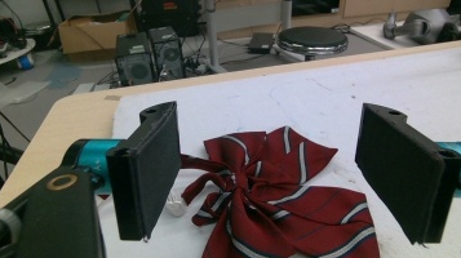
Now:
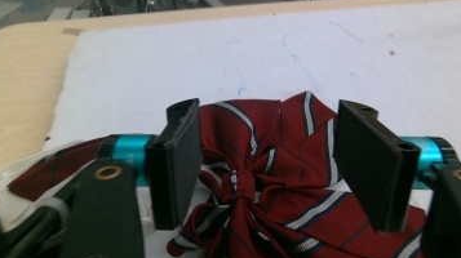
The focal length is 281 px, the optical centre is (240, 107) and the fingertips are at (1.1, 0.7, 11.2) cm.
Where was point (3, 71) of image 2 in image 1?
[65, 128]
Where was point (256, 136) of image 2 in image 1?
[248, 154]
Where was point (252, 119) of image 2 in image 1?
[246, 144]
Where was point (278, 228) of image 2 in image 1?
[262, 205]
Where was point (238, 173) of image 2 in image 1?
[236, 174]
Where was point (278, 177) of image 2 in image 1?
[263, 177]
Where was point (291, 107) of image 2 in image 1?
[274, 136]
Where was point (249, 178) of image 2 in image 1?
[243, 177]
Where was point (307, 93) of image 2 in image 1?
[286, 127]
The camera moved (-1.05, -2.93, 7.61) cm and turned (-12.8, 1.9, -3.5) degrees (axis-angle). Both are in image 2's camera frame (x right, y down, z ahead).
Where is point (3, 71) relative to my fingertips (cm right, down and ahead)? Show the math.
In image 1: (65, 128)
Lens distortion: small
Without the rotation = (65, 128) rotated by (12.8, -1.9, 3.5) degrees = (50, 53)
Disparity in x = 50 − 3 = 47 px
Pixels from centre = 50 − 240 = -190 px
Depth = (focal length × move right − pixels from centre × move ahead) ÷ disparity = (281 × (-1.05) − (-190) × 7.61) ÷ 47 = (-295.05 − (-1445.9)) ÷ 47 = 1150.85 ÷ 47 = 24.5 cm
Right of the camera ≈ -20.9 cm
Down from the camera ≈ -3.2 cm
From the fingertips = (right, down, depth) − fingertips = (-20.9, -3.2, 24.5) − (1.1, 0.7, 11.2) = (-22.0, -3.9, 13.3) cm
Is that point where the fingertips would close? no
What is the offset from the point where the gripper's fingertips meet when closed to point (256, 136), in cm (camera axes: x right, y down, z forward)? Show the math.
In image 1: (248, 154)
Lens distortion: small
Without the rotation = (248, 154) rotated by (12.8, -1.9, 3.5) degrees = (238, 91)
Disparity in y = 91 − 136 = -45 px
Pixels from centre = 91 − 107 = -16 px
Depth = (focal length × move down − pixels from centre × move ahead) ÷ disparity = (281 × (-2.93) − (-16) × 7.61) ÷ (-45) = (-823.33 − (-121.76)) ÷ (-45) = -701.57 ÷ (-45) = 15.6 cm
Right of the camera = (x − centre x) × depth ÷ focal length = (256 − 240) × 15.6 ÷ 281 = 0.9 cm
Down from the camera = (y − centre y) × depth ÷ focal length = (136 − 107) × 15.6 ÷ 281 = 1.6 cm
From the fingertips = (right, down, depth) − fingertips = (0.9, 1.6, 15.6) − (1.1, 0.7, 11.2) = (-0.2, 0.9, 4.4) cm
Is that point where the fingertips would close? no
